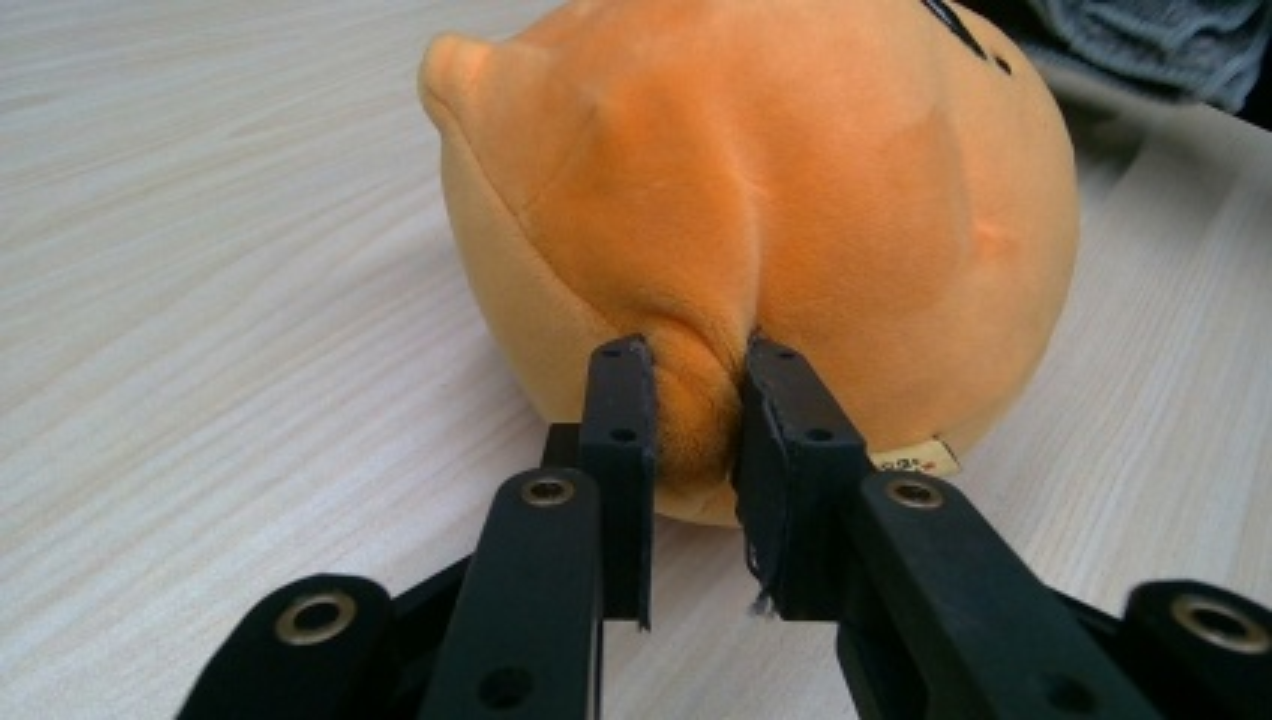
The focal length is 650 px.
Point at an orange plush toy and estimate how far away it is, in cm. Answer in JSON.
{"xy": [739, 169], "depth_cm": 9.3}
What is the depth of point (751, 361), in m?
0.093
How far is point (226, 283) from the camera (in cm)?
19.1
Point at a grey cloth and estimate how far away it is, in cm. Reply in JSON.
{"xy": [1177, 49], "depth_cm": 26.3}
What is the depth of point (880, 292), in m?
0.097
